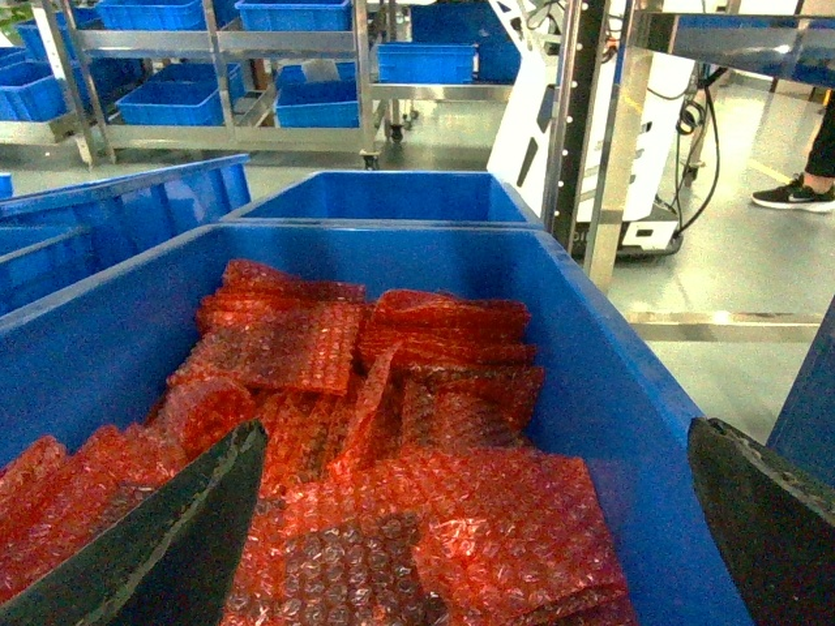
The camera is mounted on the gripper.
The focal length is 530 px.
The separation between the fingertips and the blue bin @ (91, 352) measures 0.335 m.
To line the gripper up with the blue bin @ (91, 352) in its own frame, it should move 0.233 m left and 0.121 m down.
